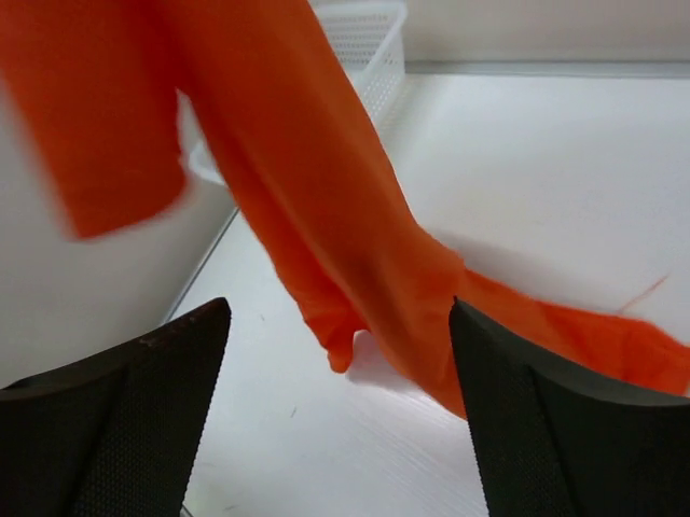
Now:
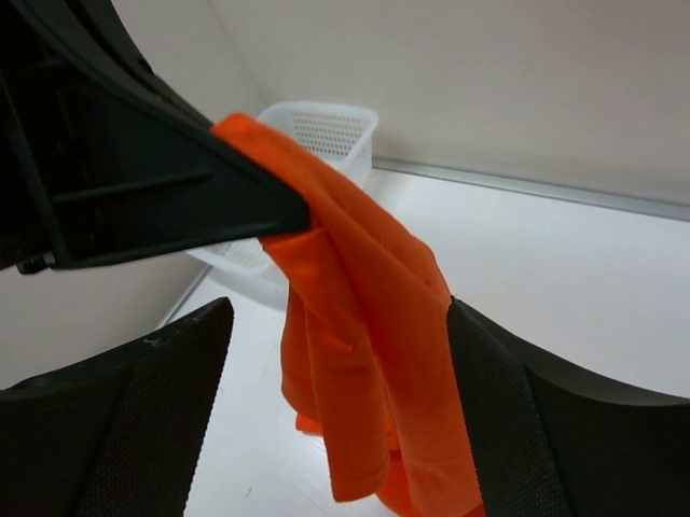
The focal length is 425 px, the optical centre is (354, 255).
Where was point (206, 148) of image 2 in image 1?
moved
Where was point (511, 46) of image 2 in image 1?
out of view
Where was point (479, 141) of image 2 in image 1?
[526, 20]
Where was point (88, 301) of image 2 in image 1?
[128, 237]
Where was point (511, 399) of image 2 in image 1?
on the gripper
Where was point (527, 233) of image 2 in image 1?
[587, 122]
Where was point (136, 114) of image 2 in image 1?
moved
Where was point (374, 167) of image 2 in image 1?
[408, 72]
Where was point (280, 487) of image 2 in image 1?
[322, 406]
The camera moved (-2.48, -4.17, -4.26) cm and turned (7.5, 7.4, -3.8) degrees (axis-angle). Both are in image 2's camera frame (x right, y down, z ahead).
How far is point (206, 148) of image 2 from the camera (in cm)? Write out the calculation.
Match in image 1: it moved, so can't triangulate
Depth ~ 13.6 cm
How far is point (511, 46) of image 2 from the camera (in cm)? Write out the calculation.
Match in image 1: out of view, so can't triangulate
Depth ~ 49.6 cm
